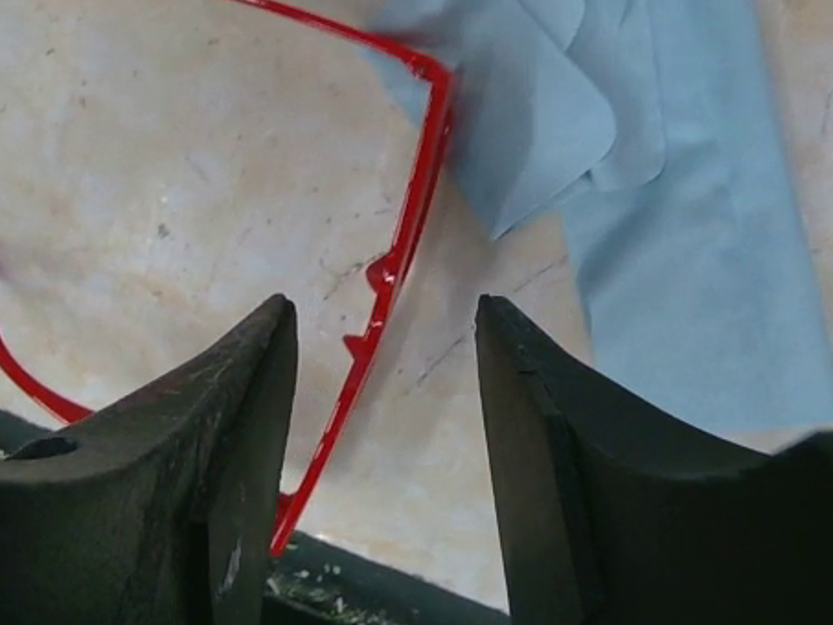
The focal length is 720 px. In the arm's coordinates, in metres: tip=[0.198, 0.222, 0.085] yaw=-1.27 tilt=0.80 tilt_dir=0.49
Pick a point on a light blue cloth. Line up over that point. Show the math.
Light blue cloth: at (615, 107)
Where the gripper would land: (441, 253)
Error right in the image ≈ 0.050 m
Error up in the image ≈ 0.044 m
Image right, in the arm's axes = (cos(yaw), sin(yaw)) = (cos(-1.27), sin(-1.27)) = (0.296, -0.955)
Image up, in the arm's axes = (-sin(yaw), cos(yaw)) = (0.955, 0.296)
Move = error right × image right + error up × image up = 0.050 × (0.296, -0.955) + 0.044 × (0.955, 0.296) = (0.057, -0.035) m
New position = tip + move = (0.198, 0.222) + (0.057, -0.035) = (0.255, 0.187) m
Distance to move = √(0.057² + (-0.035)²) = 0.067 m
Already lined up (within 0.02 m)? 0.067 ≥ 0.02, so no
